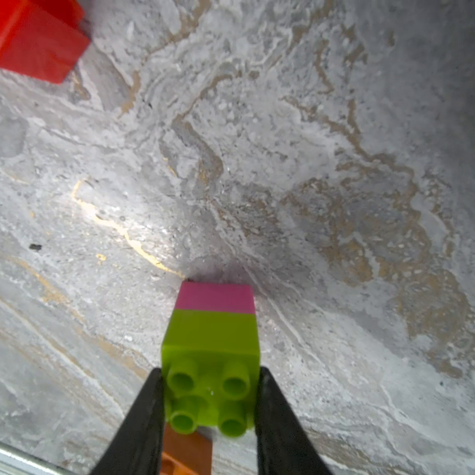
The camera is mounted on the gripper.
Aligning the claw with the lime brick at pixel [209, 348] in the gripper's own frame takes 0 centimeters left and 2 centimeters up.
Aligning the claw with the pink brick at pixel [212, 297] in the gripper's own frame takes 0 centimeters left and 2 centimeters up.
Depth-wise, along the approach, the pink brick at pixel [212, 297] lies in front of the fingers by 2 centimeters.
